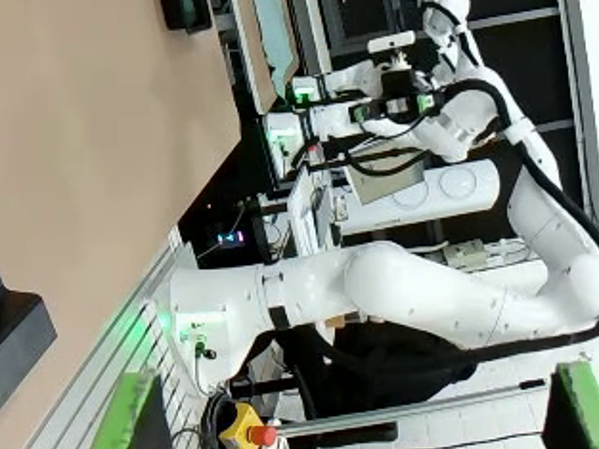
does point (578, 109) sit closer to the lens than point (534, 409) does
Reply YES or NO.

NO

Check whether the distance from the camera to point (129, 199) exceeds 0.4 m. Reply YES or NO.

YES

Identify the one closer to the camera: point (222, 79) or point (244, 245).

point (222, 79)

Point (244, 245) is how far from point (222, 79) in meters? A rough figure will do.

~1.7 m

